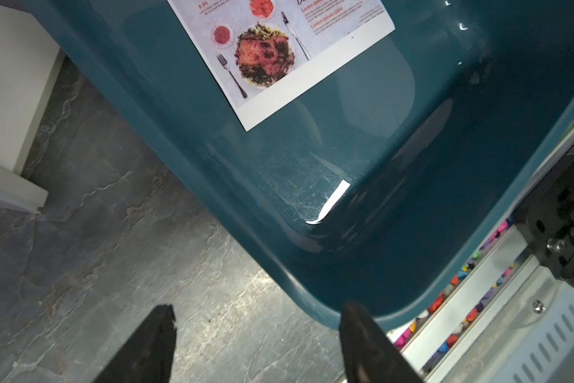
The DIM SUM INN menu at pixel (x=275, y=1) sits 20.3cm from the camera.
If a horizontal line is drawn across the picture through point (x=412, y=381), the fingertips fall above it.
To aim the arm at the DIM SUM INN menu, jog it 1.7cm right and 8.6cm up.
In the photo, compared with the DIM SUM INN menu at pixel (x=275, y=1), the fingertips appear lower.
